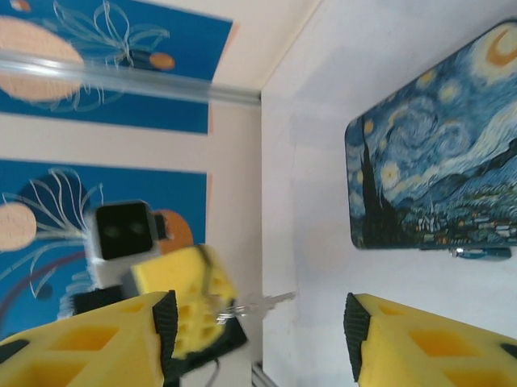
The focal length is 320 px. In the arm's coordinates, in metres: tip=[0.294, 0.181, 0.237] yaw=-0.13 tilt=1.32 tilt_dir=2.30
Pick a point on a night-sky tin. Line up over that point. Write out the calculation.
Night-sky tin: at (436, 153)
Where the gripper would land: right of the picture
Error right in the picture ≈ -0.064 m
Error up in the picture ≈ 0.087 m
Picture right, in the arm's axes = (cos(yaw), sin(yaw)) = (cos(-0.13), sin(-0.13)) = (0.992, -0.130)
Picture up, in the arm's axes = (-sin(yaw), cos(yaw)) = (0.130, 0.992)
Move = error right × picture right + error up × picture up = -0.064 × (0.992, -0.130) + 0.087 × (0.130, 0.992) = (-0.052, 0.095) m
Goal = tip + move = (0.294, 0.181) + (-0.052, 0.095) = (0.242, 0.276) m
Distance to move = √((-0.052)² + 0.095²) = 0.108 m
Already lined up (within 0.02 m)? 0.108 ≥ 0.02, so no
